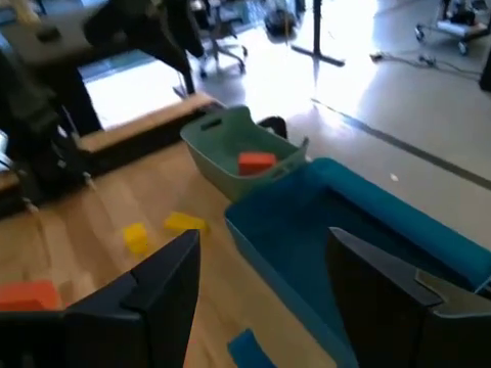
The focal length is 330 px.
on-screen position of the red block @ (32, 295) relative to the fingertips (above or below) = below
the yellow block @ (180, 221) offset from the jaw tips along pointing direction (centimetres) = 36
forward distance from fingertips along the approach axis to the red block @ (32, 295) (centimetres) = 25
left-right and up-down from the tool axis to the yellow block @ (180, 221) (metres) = left: 0.09, then down: 0.17
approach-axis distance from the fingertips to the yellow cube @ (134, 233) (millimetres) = 337
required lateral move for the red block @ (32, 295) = left
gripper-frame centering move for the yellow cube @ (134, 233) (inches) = left: 6, then down: 7
